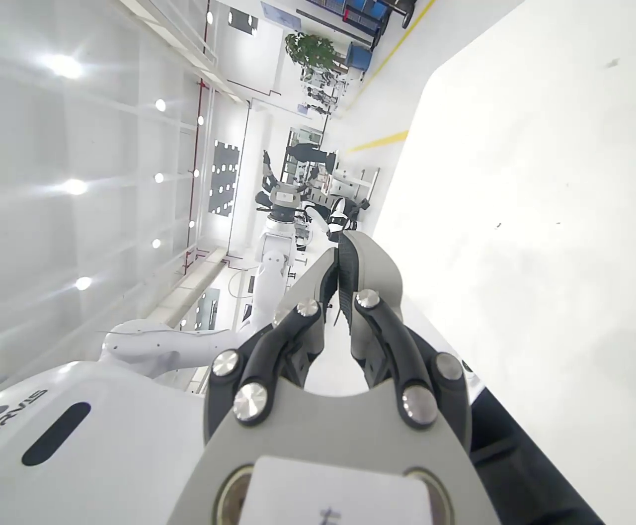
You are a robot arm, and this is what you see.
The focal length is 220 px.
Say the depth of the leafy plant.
Estimated at 4.51m.
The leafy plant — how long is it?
It comes to about 1.08m.
